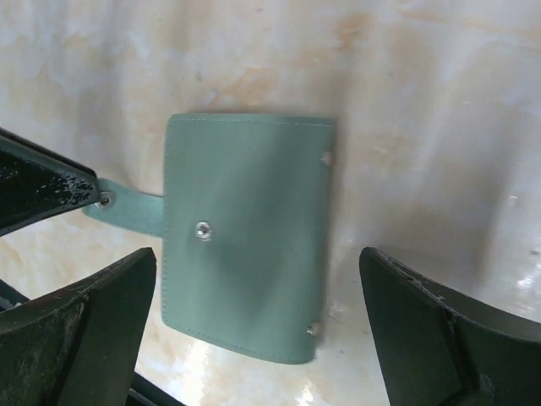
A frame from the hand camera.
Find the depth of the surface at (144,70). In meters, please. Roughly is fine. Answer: Depth: 0.19 m.
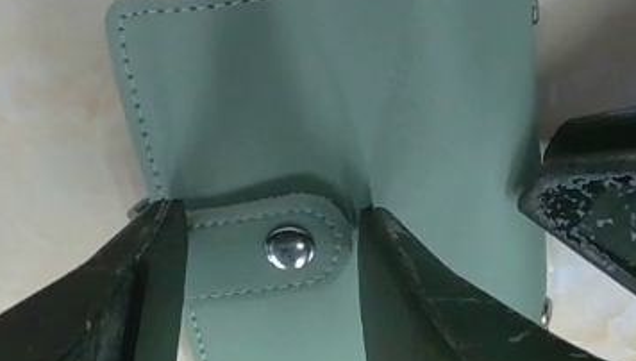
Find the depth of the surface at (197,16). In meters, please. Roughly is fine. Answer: Depth: 0.14 m.
